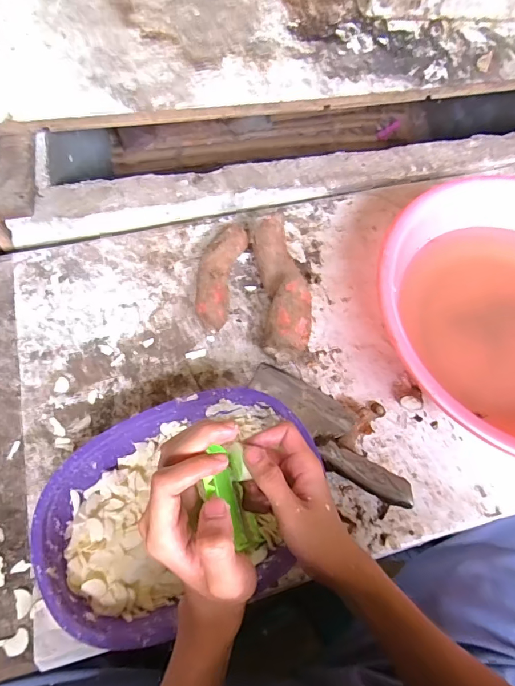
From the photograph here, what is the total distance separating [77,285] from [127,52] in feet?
1.590

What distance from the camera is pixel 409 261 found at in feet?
2.066

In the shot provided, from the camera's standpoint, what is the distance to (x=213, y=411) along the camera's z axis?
0.529 meters

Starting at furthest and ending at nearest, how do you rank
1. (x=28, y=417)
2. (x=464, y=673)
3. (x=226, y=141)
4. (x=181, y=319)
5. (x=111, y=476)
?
(x=226, y=141) > (x=181, y=319) > (x=28, y=417) > (x=111, y=476) > (x=464, y=673)

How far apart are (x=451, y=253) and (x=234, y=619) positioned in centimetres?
57.7

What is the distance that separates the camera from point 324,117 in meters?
1.612

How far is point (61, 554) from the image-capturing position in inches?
18.13

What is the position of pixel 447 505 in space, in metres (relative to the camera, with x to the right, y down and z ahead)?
(0.239, 0.205, 0.545)

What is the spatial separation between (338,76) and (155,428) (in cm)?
74.2

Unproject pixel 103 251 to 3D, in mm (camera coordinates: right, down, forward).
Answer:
(-242, -143, 681)

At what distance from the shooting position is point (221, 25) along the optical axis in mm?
873

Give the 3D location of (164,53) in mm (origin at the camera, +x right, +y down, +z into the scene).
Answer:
(-176, -545, 816)

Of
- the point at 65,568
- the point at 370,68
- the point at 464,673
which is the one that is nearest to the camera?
the point at 464,673

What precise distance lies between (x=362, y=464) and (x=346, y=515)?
74 millimetres

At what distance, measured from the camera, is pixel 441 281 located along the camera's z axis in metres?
0.648

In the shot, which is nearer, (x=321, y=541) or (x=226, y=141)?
(x=321, y=541)

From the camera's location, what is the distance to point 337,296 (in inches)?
26.38

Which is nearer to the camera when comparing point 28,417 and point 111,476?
point 111,476

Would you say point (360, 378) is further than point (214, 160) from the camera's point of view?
No

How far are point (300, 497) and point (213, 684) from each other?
13.9 centimetres

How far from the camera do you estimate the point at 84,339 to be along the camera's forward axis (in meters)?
0.615

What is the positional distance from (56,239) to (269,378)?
432 mm

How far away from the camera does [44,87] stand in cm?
74.6
